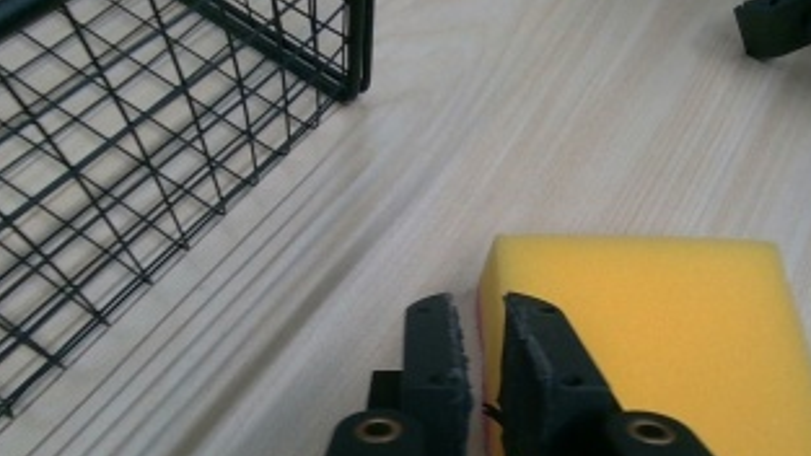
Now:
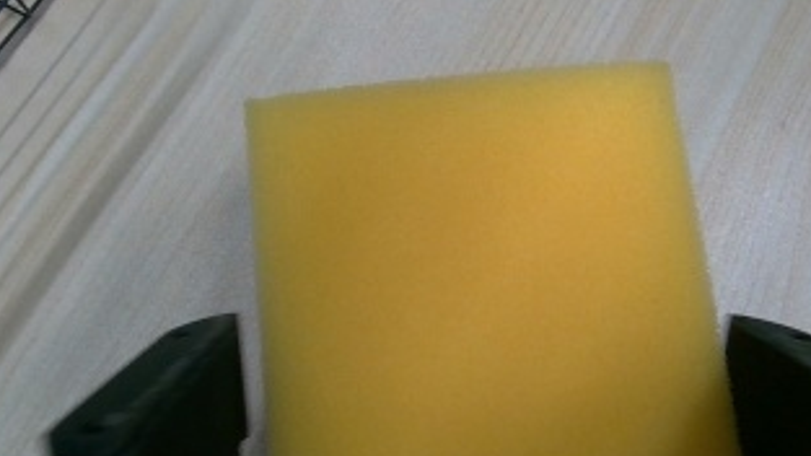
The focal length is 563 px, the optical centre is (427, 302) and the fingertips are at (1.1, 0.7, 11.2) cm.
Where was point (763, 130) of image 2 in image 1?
out of view
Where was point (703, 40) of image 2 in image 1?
[765, 229]
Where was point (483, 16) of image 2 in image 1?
[611, 194]
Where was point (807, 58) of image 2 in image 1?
out of view
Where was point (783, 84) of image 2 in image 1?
out of view
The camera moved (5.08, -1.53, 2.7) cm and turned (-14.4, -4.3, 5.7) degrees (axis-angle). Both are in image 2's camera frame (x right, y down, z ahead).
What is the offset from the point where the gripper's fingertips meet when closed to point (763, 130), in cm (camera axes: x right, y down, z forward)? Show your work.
Match in image 1: out of view, so can't triangulate
Depth by eye ~ 12.6 cm
Right of the camera = (x - centre x) * depth / focal length = (763 - 427) * 12.6 / 563 = 7.5 cm
Down from the camera = (y - centre y) * depth / focal length = (130 - 302) * 12.6 / 563 = -3.8 cm
Offset = (right, down, depth) - fingertips = (7.5, -3.8, 12.6) - (1.1, 0.7, 11.2) = (6.4, -4.5, 1.4) cm
Would closing now pinch that exact spot? no
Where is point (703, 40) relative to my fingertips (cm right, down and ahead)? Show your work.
Match in image 1: (765, 229)
Lens distortion: small
Corrected for the turn = (765, 229) rotated by (14.4, 4.3, -5.7) degrees = (838, 28)
Disparity in x = 838 - 703 = 135 px
Pixels from centre = 838 - 427 = 411 px
Depth = (focal length * move right - pixels from centre * move ahead) / disparity = (563 * 5.08 - 411 * 2.7) / 135 = (2860.04 - 1109.7) / 135 = 1750.34 / 135 = 13.0 cm
Right of the camera = (x - centre x) * depth / focal length = (703 - 427) * 13.0 / 563 = 6.4 cm
Down from the camera = (y - centre y) * depth / focal length = (40 - 302) * 13.0 / 563 = -6.0 cm
Offset = (right, down, depth) - fingertips = (6.4, -6.0, 13.0) - (1.1, 0.7, 11.2) = (5.3, -6.7, 1.8) cm
Would closing now pinch that exact spot? no
